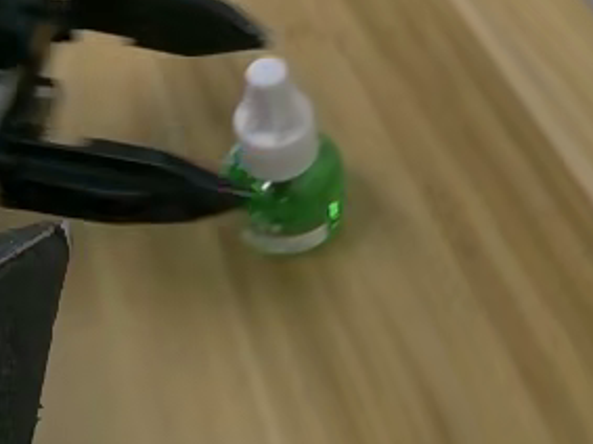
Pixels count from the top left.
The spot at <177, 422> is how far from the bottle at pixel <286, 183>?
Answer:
84 mm
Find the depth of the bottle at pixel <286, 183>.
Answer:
275 mm
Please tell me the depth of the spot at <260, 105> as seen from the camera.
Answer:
257 mm
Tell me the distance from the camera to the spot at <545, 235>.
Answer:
284 mm
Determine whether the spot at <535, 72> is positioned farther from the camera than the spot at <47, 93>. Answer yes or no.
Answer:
yes
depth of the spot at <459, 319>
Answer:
270 mm
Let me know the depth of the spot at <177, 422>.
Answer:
258 mm
